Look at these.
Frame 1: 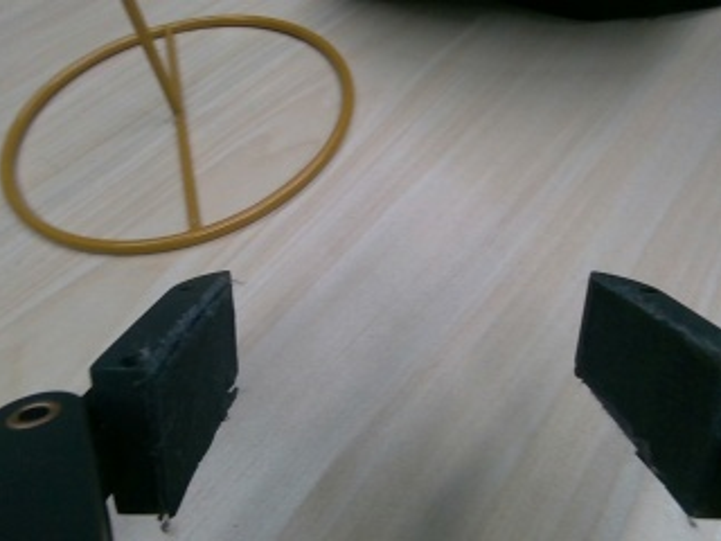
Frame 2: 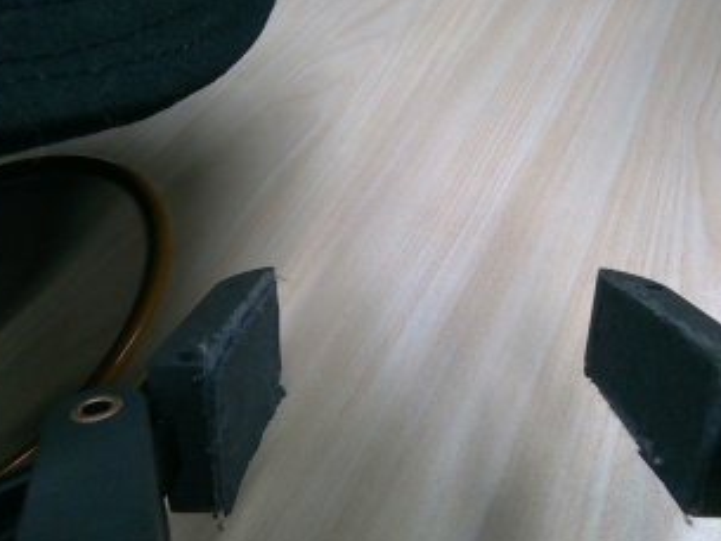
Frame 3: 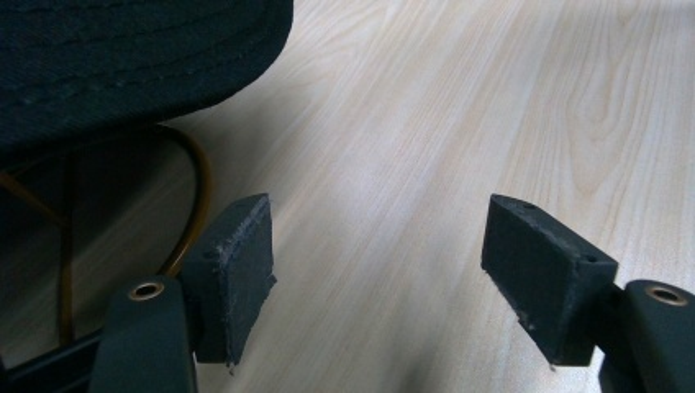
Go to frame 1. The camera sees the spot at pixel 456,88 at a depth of 22.0 cm.
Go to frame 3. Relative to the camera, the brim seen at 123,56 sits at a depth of 6.2 cm.
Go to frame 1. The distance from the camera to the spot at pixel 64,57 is 26.3 cm.
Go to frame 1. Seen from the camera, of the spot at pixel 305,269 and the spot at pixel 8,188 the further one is the spot at pixel 8,188.
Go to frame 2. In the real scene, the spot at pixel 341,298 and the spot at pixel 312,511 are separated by 6.4 cm, point to point.
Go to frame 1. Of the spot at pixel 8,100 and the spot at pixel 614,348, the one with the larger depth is the spot at pixel 8,100.
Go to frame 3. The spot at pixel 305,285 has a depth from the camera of 15.2 cm.
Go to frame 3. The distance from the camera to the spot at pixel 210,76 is 7.6 cm.
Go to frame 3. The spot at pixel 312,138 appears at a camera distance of 20.7 cm.
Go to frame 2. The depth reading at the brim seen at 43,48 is 6.5 cm.
